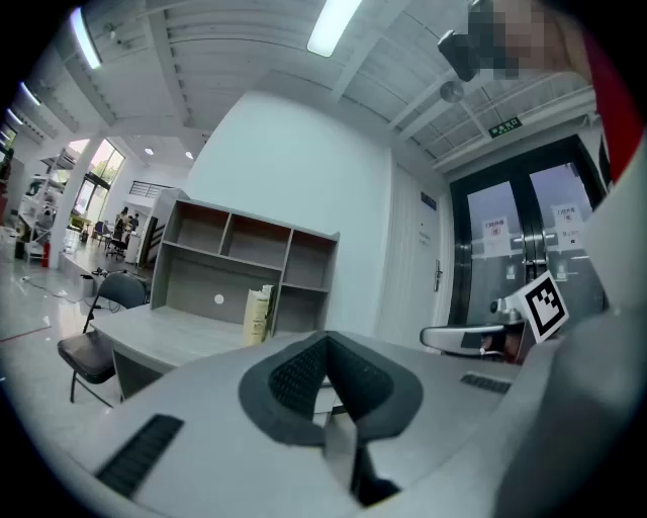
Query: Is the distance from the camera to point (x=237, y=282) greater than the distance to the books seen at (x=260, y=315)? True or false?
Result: true
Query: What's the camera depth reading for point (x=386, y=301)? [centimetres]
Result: 107.8cm
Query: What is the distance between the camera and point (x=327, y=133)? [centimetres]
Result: 96.4cm
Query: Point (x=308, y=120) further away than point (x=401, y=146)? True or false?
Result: false
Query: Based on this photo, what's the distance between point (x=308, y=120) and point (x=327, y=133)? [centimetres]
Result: 16.8cm
